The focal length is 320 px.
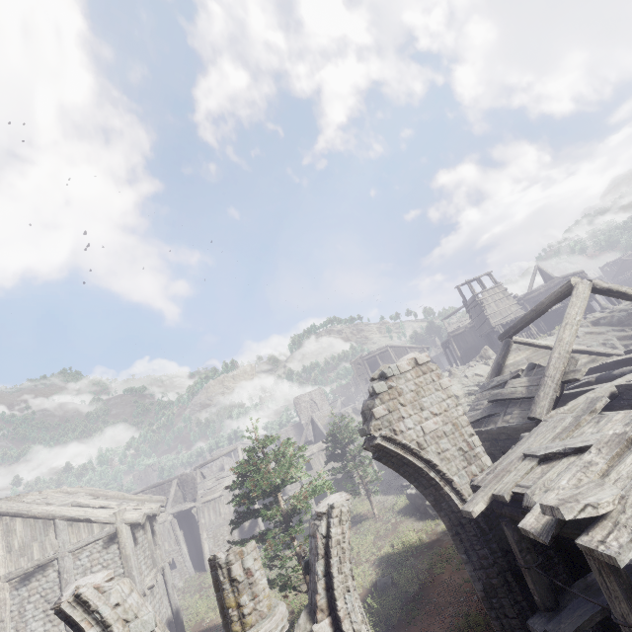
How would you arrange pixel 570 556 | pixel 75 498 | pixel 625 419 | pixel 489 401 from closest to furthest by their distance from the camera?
pixel 625 419 → pixel 570 556 → pixel 489 401 → pixel 75 498

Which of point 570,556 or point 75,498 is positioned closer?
point 570,556

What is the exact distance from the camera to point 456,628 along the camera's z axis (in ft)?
33.9

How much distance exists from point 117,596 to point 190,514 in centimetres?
3568

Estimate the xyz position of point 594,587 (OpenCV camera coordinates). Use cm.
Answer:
(580, 563, 657)

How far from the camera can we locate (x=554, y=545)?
8383 mm

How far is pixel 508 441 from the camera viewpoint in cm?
955

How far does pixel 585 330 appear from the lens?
24406mm

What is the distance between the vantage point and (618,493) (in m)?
4.23

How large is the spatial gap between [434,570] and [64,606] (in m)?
14.3

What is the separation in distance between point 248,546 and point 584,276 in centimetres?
4509

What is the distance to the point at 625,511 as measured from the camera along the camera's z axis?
3982 millimetres

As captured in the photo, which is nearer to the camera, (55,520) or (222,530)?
(55,520)

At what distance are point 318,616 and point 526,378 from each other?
8.89 m

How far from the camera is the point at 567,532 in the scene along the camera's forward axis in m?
5.26

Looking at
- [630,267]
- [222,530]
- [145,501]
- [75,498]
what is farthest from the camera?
[630,267]

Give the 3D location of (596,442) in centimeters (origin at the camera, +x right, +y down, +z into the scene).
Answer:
(487, 220, 548)

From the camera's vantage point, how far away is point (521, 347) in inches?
567

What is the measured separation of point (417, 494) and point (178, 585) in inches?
861

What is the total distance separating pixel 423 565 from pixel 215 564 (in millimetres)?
12768

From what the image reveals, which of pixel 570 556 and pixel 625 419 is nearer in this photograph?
pixel 625 419

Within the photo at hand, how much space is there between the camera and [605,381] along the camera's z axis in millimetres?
10648

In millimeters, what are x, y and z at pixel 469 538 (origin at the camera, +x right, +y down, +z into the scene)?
(3859, 5596, 7941)
